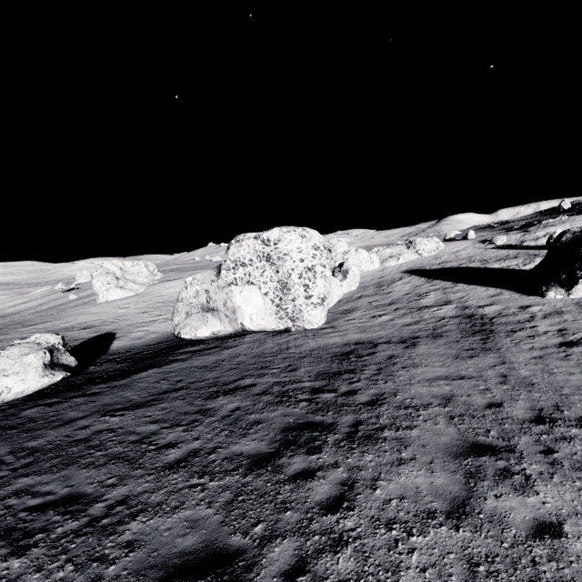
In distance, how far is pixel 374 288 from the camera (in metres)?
30.2

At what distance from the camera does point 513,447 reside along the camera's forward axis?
646 centimetres

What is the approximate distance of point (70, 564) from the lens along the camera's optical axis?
4.85 metres

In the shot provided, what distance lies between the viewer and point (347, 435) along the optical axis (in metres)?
7.61

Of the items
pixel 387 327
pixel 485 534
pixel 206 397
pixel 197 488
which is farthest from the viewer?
pixel 387 327

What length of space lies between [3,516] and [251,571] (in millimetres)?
5764

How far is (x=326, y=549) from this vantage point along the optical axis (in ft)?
15.1

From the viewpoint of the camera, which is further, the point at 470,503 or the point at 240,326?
the point at 240,326

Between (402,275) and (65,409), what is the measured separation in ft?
101

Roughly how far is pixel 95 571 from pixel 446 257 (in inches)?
1528

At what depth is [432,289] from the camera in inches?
999

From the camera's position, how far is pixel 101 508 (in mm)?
6031

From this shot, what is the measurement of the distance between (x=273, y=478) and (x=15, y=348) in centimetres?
1753

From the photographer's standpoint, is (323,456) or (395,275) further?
(395,275)

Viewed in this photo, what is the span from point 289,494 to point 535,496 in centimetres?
444

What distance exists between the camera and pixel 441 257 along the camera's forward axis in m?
36.0

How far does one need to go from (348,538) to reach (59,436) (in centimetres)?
974

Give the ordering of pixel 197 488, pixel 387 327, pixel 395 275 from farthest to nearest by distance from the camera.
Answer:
1. pixel 395 275
2. pixel 387 327
3. pixel 197 488

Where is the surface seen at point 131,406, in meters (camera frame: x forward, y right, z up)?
(11.26, -6.17, -4.49)

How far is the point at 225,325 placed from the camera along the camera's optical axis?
20516mm

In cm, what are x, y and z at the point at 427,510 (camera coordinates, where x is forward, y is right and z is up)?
(511, 240, -386)

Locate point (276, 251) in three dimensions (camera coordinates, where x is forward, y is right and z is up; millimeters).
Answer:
(19188, -929, 2608)

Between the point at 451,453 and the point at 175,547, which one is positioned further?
the point at 451,453
